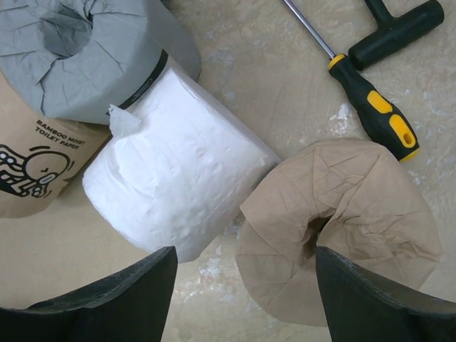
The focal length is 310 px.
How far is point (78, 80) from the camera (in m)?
0.192
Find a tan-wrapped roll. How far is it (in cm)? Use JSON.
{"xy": [343, 185], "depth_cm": 16.5}
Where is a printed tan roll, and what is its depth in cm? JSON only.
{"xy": [16, 153], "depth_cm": 23.8}
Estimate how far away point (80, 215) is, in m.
0.329
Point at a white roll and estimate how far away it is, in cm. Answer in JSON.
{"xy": [184, 162], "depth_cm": 19.0}
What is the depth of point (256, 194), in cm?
17.9
